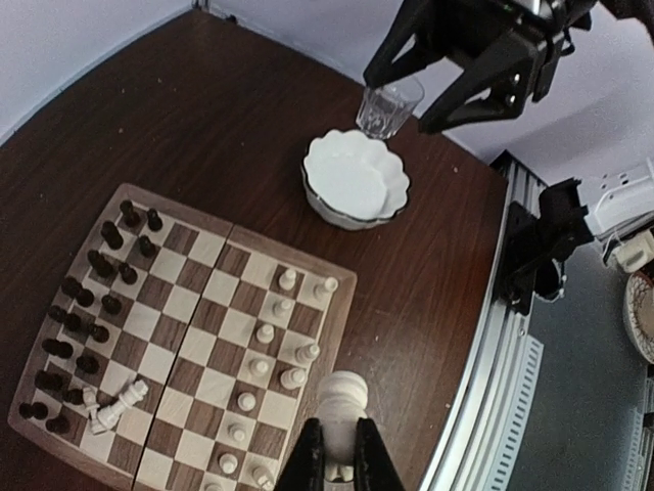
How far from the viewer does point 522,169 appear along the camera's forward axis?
1.957ft

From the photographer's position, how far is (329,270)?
36.2 cm

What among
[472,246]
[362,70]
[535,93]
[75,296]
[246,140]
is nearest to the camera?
[535,93]

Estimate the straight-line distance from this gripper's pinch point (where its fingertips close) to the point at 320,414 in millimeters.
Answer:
9

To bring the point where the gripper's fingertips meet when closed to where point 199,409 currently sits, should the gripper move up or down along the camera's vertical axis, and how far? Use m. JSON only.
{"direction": "down", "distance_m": 0.084}

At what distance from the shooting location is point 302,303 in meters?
0.340

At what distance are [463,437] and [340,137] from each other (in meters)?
0.402

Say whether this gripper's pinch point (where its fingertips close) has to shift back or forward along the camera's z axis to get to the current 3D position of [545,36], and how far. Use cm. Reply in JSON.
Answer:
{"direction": "forward", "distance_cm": 5.4}

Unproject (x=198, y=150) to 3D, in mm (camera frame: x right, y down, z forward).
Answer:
(-175, -133, 402)

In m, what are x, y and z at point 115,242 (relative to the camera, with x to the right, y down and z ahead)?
(-0.218, -0.012, 0.293)

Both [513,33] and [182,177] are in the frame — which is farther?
[182,177]

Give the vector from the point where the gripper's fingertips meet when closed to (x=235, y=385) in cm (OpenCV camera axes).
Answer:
(-9.2, 6.4, 19.5)

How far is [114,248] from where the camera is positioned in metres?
0.297

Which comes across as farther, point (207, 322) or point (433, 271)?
point (433, 271)

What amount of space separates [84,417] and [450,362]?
397 millimetres

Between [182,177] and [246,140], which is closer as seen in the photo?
[182,177]

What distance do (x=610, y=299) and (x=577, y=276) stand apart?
4.70 inches

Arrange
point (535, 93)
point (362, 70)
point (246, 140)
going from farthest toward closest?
point (362, 70), point (246, 140), point (535, 93)

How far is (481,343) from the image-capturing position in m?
0.410

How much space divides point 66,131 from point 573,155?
0.843 m

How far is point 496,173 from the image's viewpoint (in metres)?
0.563

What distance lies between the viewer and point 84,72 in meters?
0.401

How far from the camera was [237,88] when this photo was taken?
0.466 metres

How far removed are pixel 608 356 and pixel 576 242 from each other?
29.5cm

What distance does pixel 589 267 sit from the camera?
54.7 cm

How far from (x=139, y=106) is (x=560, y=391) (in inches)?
29.21

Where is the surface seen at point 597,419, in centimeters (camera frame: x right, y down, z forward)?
(43.6, 27.4, 41.5)
